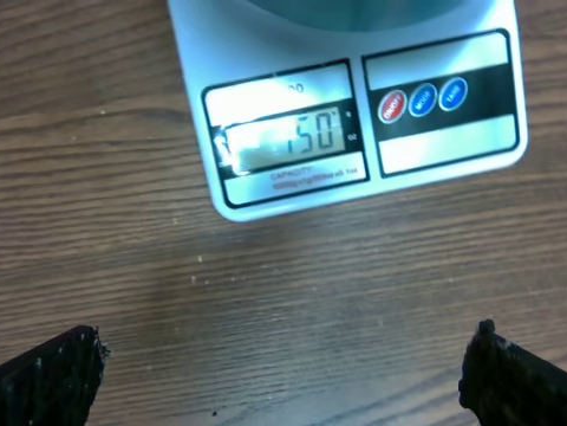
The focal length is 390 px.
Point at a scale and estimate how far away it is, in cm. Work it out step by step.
Pixel: (357, 94)
Edges: (192, 112), (522, 81)
Size in the image = √((522 − 192)² + (112 − 81)²) = 331 px
True size ≈ 15.3 cm
Depth = focal length × true size ÷ size in the image = 390 × 15.3 ÷ 331 = 18.0 cm
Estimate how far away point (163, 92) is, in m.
0.191
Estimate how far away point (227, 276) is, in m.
0.195
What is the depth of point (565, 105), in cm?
19.6
